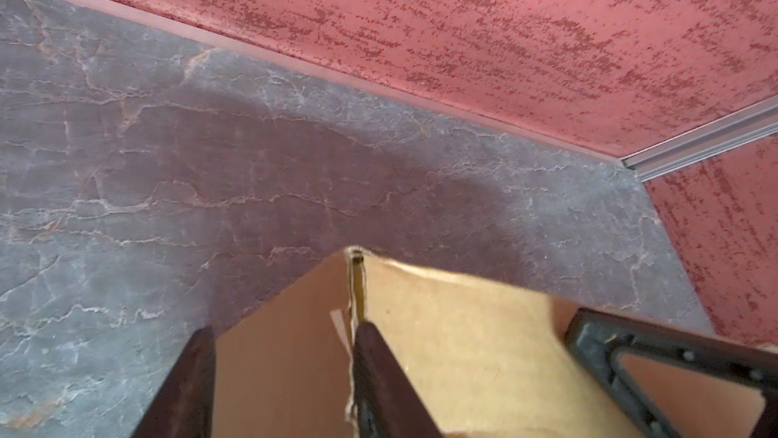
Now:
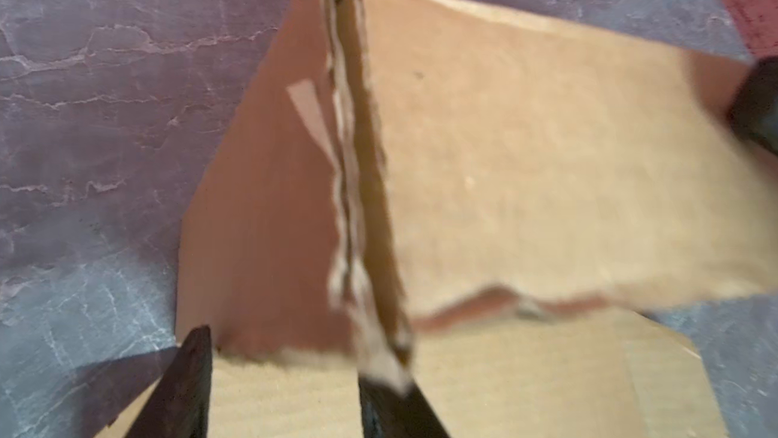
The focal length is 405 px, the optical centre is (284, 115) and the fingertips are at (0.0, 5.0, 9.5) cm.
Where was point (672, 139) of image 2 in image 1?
[521, 350]
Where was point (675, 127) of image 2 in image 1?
[525, 343]
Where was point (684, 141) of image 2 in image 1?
[529, 352]
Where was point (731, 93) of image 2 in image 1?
[567, 324]
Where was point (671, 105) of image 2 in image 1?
[524, 329]
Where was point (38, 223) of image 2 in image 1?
[97, 340]
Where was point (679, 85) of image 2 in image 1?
[532, 316]
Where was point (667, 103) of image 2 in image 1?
[522, 328]
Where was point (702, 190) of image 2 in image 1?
[535, 384]
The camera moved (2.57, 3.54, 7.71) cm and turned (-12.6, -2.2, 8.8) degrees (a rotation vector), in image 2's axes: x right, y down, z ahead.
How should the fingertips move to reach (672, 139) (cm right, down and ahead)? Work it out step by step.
Match in image 1: (521, 350)
Lens distortion: small
Without the rotation = (521, 350) rotated by (12.6, 2.2, -8.8) degrees = (546, 211)
Parallax in x = 546 − 672 = -126 px
Pixels from centre = 546 − 284 = 262 px
Depth = (focal length × move right − pixels from centre × move ahead) / parallax = (405 × 2.57 − 262 × 7.71) / (-126) = (1040.85 − 2020.02) / (-126) = -979.17 / (-126) = 7.8 cm
Right of the camera = (x − centre x) × depth / focal length = (672 − 284) × 7.8 / 405 = 7.5 cm
Down from the camera = (y − centre y) × depth / focal length = (139 − 115) × 7.8 / 405 = 0.5 cm
Offset = (right, down, depth) − fingertips = (7.5, 0.5, 7.8) − (0.0, 5.0, 9.5) = (7.5, -4.5, -1.7) cm
Between the fingers? no
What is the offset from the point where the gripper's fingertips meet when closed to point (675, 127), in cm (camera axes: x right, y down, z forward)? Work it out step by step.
Match in image 1: (525, 343)
Lens distortion: small
Without the rotation = (525, 343) rotated by (12.6, 2.2, -8.8) degrees = (549, 204)
Parallax in x = 549 − 675 = -126 px
Pixels from centre = 549 − 284 = 265 px
Depth = (focal length × move right − pixels from centre × move ahead) / parallax = (405 × 2.57 − 265 × 7.71) / (-126) = (1040.85 − 2043.15) / (-126) = -1002.3 / (-126) = 8.0 cm
Right of the camera = (x − centre x) × depth / focal length = (675 − 284) × 8.0 / 405 = 7.7 cm
Down from the camera = (y − centre y) × depth / focal length = (127 − 115) × 8.0 / 405 = 0.2 cm
Offset = (right, down, depth) − fingertips = (7.7, 0.2, 8.0) − (0.0, 5.0, 9.5) = (7.7, -4.8, -1.5) cm
Between the fingers? no
